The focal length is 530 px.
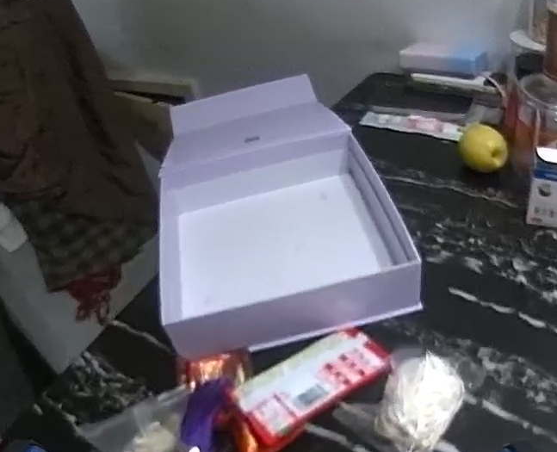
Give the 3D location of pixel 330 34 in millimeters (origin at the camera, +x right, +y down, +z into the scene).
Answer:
(86, -322, 846)

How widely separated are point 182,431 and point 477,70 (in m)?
0.594

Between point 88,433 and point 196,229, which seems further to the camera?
point 196,229

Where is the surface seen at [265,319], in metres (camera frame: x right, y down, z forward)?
(-0.011, 0.076, 0.429)

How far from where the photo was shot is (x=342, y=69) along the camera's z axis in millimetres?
878

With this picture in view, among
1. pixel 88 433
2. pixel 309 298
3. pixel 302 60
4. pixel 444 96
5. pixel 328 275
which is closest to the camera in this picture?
pixel 88 433

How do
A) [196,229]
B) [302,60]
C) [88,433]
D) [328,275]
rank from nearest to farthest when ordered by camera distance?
1. [88,433]
2. [328,275]
3. [196,229]
4. [302,60]

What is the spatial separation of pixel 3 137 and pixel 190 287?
0.610 meters

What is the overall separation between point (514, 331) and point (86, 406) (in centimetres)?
38.1

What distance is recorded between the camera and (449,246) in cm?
50.2

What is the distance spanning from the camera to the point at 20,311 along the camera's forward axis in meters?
0.934

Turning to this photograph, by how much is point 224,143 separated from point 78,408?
1.149ft

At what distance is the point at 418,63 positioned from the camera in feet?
2.353

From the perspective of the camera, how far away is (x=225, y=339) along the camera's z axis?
17.13 inches

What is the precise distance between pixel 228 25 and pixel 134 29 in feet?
0.931

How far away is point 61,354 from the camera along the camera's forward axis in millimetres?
853

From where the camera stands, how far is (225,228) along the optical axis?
1.881 ft

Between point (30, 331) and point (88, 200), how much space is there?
0.937 ft

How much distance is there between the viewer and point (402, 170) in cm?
60.7

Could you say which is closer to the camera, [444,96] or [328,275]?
[328,275]

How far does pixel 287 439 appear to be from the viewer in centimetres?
35.9

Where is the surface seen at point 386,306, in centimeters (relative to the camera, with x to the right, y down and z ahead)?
(9.2, 6.8, 44.4)
